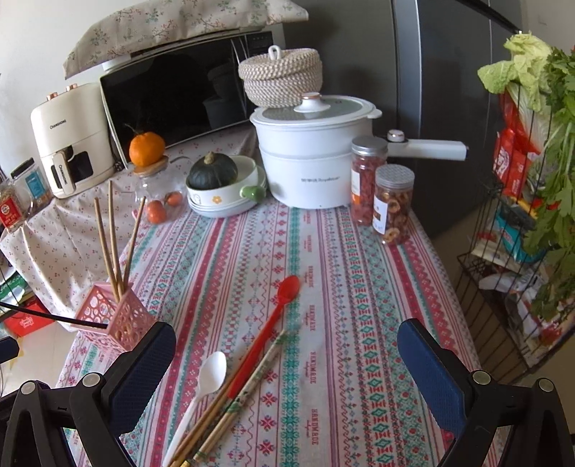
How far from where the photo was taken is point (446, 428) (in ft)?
0.19

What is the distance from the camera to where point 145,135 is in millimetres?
472

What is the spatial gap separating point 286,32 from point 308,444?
95.7 centimetres

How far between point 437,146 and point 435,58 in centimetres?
23.3

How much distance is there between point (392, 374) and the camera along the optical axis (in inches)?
10.14

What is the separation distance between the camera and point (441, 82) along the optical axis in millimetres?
482

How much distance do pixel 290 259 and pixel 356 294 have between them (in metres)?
0.12

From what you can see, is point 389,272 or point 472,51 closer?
point 389,272

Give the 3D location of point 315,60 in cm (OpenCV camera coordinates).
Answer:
(5.1, -35.0, 42.8)

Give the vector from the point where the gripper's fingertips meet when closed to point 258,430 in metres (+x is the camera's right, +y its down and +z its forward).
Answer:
(-0.033, 0.163, 0.099)

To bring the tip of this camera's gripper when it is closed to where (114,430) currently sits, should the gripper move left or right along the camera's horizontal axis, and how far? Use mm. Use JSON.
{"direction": "left", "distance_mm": 54}

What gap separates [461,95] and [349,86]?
1.096 feet

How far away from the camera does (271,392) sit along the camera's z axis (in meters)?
0.26

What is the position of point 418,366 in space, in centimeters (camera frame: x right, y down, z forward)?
(5.1, 4.9, 8.6)

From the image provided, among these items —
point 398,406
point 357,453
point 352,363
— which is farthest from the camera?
point 352,363

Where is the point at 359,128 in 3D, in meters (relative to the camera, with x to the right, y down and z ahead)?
(0.119, -0.191, 0.409)

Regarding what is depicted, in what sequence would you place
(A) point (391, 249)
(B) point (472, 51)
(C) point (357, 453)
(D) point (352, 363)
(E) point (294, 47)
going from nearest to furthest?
1. (C) point (357, 453)
2. (D) point (352, 363)
3. (A) point (391, 249)
4. (B) point (472, 51)
5. (E) point (294, 47)

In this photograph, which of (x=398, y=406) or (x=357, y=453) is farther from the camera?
(x=398, y=406)

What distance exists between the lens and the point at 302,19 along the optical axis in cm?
49.8

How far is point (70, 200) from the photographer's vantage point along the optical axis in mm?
563

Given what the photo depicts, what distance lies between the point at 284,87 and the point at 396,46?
11.91 inches

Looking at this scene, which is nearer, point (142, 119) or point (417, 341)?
point (417, 341)

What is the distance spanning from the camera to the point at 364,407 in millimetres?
234

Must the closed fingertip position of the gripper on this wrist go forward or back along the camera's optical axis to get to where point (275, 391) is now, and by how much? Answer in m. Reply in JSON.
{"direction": "forward", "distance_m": 0.136}

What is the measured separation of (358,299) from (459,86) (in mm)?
644

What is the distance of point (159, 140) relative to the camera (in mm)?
493

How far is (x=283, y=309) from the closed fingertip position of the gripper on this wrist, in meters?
0.23
